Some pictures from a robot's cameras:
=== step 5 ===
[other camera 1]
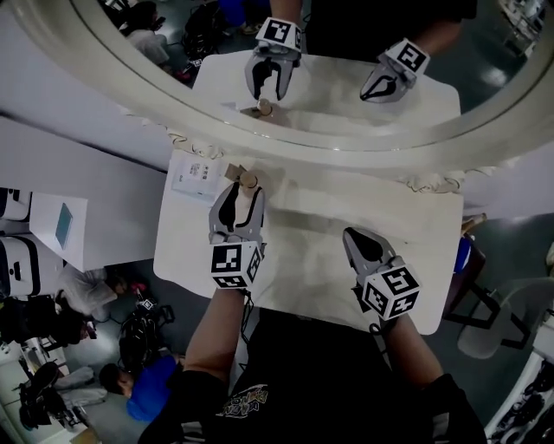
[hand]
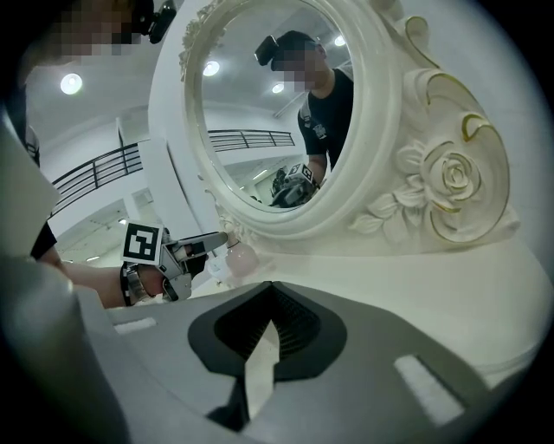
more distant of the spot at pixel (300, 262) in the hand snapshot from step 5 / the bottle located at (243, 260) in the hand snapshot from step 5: The bottle located at (243, 260) in the hand snapshot from step 5.
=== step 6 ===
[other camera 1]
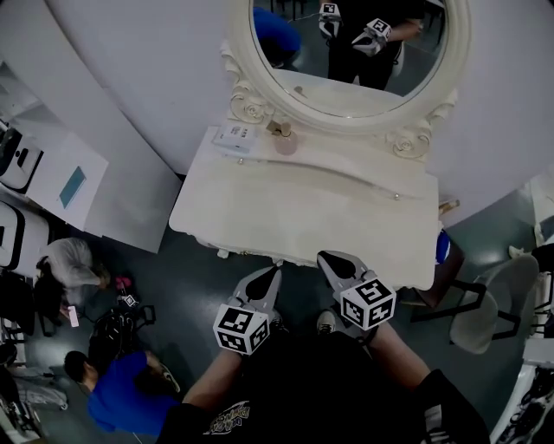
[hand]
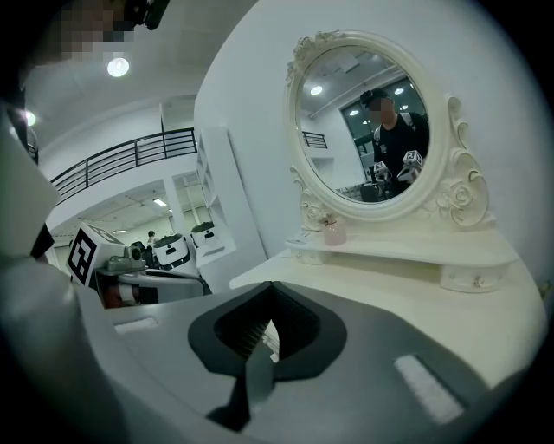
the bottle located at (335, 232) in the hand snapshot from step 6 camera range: 0.409 m.
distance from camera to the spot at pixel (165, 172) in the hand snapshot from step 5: 0.845 m.
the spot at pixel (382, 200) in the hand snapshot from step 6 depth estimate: 0.354 m.
